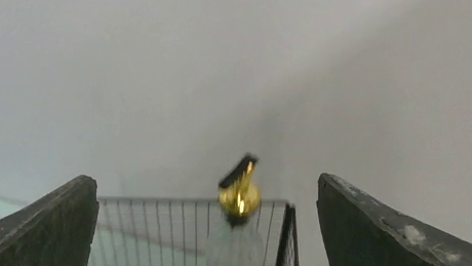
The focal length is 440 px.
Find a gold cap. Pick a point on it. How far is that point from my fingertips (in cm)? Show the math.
Where the fingertips would meet: at (206, 185), depth ≈ 14.9 cm
Gold cap: at (240, 190), depth ≈ 36.4 cm
Ahead = object depth - fingertip depth = 36.4 - 14.9 = 21.5 cm
Right of the fingertips ≈ 2.7 cm
Down from the fingertips ≈ 2.9 cm
Distance = √(ahead² + right² + down²) = √(21.5² + 2.7² + 2.9²) = 21.9 cm
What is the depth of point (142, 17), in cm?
47.2
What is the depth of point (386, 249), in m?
0.092
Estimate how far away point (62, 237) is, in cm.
11.3
